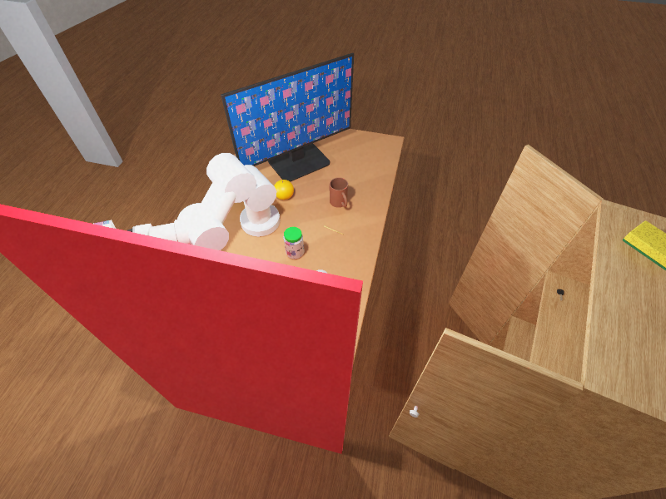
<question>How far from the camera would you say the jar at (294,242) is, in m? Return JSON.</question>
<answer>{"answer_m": 1.24}</answer>
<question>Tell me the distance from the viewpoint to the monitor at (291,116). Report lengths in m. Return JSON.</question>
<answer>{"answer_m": 1.42}</answer>
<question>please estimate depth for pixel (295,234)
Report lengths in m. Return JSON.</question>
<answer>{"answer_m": 1.24}</answer>
